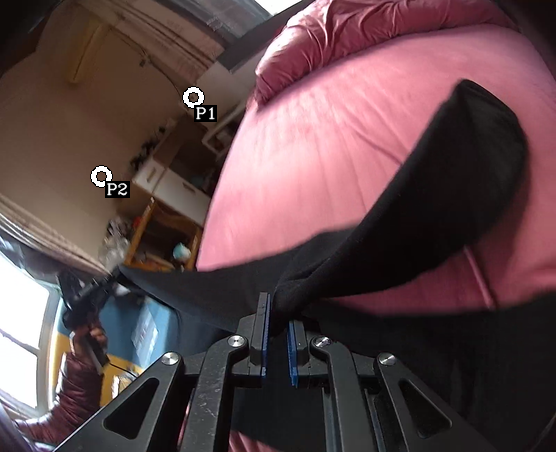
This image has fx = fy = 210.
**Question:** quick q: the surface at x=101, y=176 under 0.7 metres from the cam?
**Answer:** no

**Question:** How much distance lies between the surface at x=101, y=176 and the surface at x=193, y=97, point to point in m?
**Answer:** 1.04

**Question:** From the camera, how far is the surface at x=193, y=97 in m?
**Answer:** 1.40

